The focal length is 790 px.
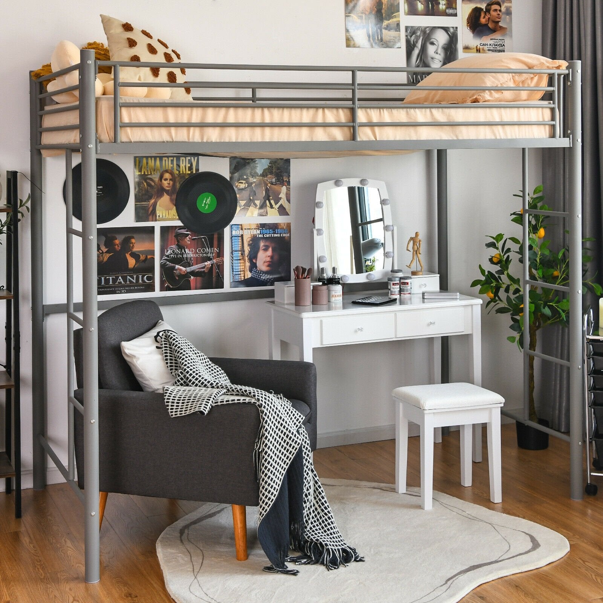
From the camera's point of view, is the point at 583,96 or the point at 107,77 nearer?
the point at 107,77

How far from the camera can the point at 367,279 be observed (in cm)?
421

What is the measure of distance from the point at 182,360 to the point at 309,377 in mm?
586

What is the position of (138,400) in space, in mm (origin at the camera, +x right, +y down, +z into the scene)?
(-609, 370, 2936)

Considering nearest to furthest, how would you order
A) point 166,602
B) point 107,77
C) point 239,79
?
point 166,602, point 107,77, point 239,79

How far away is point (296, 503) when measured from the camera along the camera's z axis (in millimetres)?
2973

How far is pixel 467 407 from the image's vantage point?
3395 mm

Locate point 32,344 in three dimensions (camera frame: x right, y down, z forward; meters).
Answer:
(-1.25, 0.20, 3.66)

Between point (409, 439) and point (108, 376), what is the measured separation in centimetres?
198

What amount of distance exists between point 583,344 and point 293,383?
1335 millimetres

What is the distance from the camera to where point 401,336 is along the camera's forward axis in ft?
12.8

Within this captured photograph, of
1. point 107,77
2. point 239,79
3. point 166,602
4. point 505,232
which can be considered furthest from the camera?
point 505,232

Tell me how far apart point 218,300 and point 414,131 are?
1.43 m

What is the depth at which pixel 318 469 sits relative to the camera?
3.94 metres

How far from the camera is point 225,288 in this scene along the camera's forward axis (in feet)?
13.2

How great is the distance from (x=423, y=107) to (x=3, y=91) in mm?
1879

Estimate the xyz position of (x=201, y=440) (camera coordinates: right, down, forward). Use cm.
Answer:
(-37, 51, 289)

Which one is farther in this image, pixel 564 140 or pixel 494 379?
pixel 494 379

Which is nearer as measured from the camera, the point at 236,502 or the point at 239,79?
the point at 236,502

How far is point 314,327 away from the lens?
369 centimetres

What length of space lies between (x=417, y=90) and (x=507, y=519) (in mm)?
1882

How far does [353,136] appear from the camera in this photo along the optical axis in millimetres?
2998

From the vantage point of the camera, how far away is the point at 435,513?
334 cm
